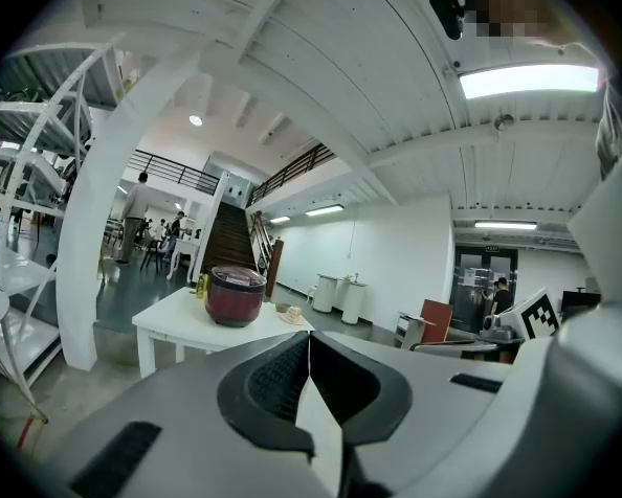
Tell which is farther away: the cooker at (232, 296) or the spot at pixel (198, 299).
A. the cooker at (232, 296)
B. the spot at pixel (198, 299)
B. the spot at pixel (198, 299)
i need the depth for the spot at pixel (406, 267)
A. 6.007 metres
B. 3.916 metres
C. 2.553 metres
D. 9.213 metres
C. 2.553 metres
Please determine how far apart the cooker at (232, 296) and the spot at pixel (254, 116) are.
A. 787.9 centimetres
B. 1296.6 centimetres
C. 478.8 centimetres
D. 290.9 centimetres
A. 787.9 centimetres
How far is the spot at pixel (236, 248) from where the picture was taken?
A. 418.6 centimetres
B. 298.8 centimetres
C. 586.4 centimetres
A. 418.6 centimetres
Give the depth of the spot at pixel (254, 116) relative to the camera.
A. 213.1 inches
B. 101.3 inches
A. 213.1 inches
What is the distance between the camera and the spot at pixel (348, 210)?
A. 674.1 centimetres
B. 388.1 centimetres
B. 388.1 centimetres
